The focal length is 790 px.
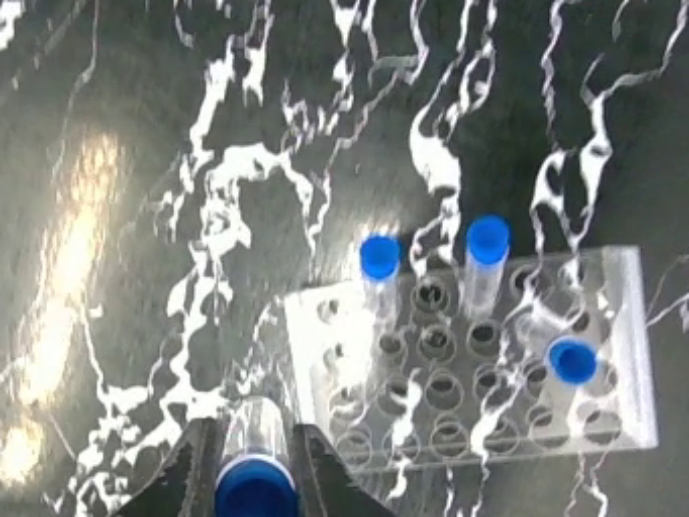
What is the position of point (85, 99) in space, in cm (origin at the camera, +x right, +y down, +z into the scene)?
(-11.8, -7.2, 35.7)

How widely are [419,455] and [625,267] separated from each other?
11.5cm

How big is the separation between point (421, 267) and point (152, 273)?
0.121m

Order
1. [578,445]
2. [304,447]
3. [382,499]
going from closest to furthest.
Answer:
[304,447]
[578,445]
[382,499]

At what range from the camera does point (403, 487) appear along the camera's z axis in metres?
0.348

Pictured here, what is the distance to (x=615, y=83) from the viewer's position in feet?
1.093

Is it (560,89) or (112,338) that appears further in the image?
(112,338)

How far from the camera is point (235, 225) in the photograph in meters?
0.352

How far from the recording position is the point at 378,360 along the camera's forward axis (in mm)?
328

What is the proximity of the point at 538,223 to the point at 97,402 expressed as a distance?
213 mm

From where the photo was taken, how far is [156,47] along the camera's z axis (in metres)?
0.353

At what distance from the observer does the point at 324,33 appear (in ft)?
1.132

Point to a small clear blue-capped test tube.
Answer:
[257,491]

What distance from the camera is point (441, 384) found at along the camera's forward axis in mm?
338

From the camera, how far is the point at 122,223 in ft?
1.173

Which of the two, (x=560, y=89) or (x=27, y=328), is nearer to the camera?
(x=560, y=89)

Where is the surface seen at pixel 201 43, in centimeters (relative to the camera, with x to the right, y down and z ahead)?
(-6.3, -9.4, 35.1)

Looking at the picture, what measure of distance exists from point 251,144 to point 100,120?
7.2cm
